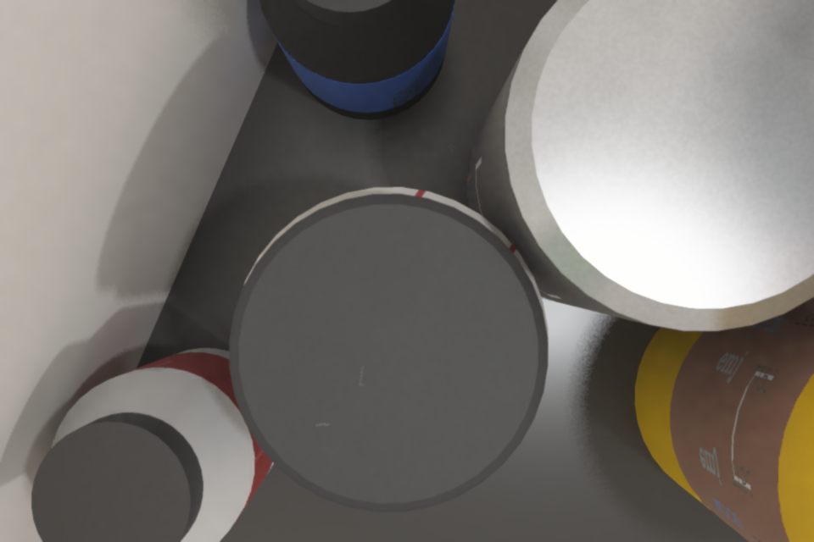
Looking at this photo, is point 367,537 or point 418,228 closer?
point 418,228

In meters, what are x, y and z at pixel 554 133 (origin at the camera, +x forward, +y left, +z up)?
(0.175, -0.024, 0.023)

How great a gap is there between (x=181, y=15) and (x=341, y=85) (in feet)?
0.165

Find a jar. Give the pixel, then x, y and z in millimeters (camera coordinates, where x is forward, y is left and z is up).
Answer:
[389,350], at (186, 3, -14)

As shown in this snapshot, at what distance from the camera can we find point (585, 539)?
298 millimetres

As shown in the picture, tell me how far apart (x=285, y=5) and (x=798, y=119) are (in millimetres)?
102

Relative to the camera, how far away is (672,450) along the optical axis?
26.0 centimetres

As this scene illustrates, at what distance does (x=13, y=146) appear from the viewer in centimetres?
15.1

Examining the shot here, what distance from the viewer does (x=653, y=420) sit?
0.906ft

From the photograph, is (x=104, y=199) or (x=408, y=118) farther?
(x=408, y=118)

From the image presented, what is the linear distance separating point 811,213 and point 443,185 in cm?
13.5

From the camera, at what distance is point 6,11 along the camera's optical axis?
0.433ft

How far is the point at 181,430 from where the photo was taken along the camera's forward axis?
217 millimetres

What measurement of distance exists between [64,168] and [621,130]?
0.299 feet

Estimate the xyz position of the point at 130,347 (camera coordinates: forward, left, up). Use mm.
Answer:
(279, 72, -20)

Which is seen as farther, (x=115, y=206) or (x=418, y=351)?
(x=115, y=206)

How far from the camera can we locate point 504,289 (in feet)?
0.611

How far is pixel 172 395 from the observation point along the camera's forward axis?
225 millimetres
